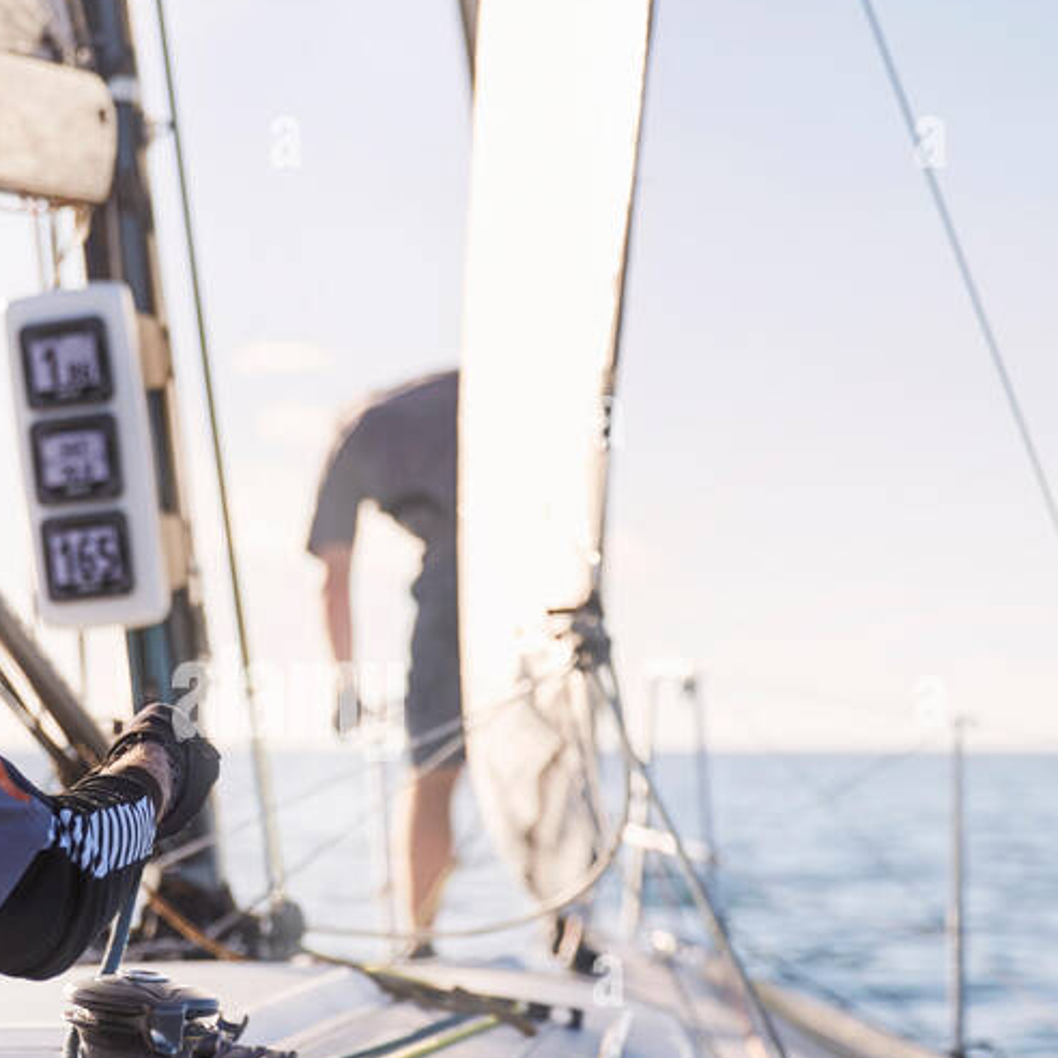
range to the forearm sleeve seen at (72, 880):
2.2 metres.
